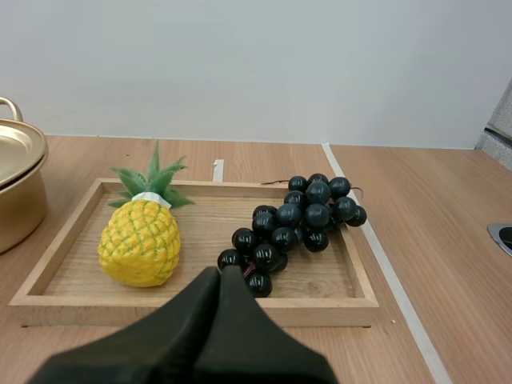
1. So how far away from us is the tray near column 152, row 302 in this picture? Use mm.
Approximately 219 millimeters.
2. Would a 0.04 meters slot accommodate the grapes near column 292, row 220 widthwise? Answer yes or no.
yes
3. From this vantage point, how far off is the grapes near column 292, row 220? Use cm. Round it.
That's 25 centimeters.
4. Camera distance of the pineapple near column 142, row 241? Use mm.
Looks like 214 millimeters.
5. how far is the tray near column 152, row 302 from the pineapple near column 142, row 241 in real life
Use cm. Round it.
Close to 5 centimeters.
